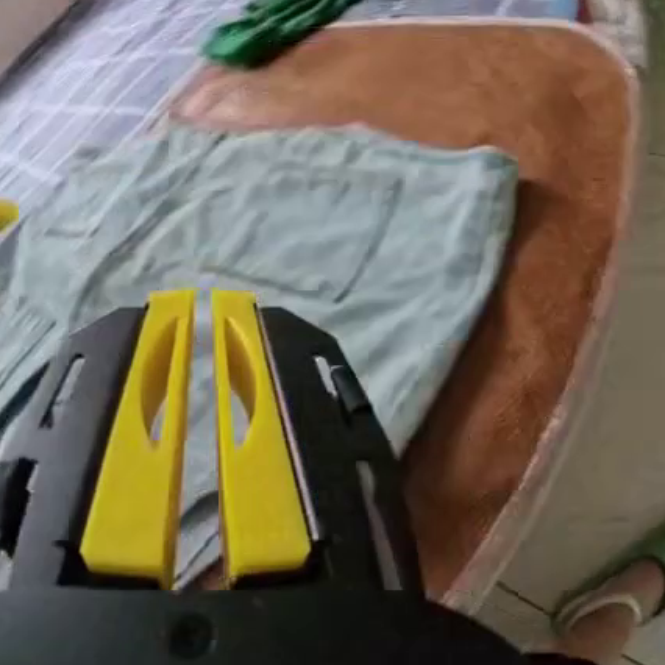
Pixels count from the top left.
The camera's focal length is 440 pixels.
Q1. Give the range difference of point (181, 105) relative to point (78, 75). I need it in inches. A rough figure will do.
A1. -15

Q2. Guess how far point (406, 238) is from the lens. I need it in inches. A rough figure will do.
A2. 16

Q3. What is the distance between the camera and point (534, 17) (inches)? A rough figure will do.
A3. 21

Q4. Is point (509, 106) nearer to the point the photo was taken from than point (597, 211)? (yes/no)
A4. no

